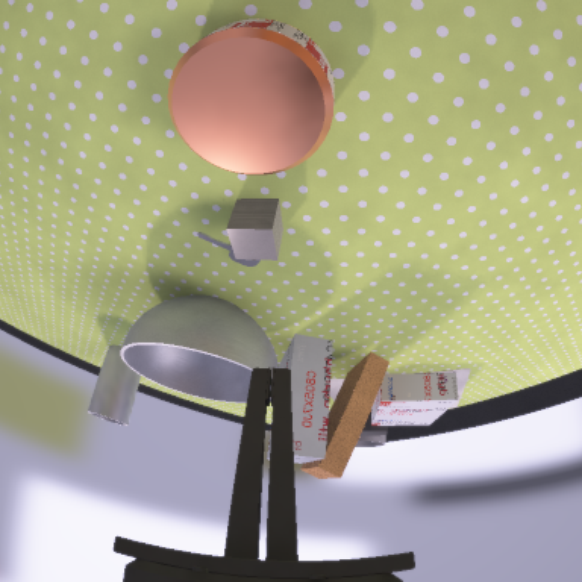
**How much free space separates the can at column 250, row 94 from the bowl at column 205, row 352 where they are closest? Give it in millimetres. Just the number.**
152

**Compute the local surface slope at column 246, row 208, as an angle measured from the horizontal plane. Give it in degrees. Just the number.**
90

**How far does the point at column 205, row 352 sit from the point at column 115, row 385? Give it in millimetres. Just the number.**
339

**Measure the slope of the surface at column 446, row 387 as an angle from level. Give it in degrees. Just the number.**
90

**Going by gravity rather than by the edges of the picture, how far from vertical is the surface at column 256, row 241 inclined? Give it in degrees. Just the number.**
90

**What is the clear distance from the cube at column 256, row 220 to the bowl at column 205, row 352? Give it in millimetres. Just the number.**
77

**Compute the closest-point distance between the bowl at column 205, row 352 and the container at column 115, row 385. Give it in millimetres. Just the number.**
168

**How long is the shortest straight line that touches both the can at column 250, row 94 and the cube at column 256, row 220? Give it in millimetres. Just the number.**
43

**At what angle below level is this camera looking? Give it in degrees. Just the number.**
34

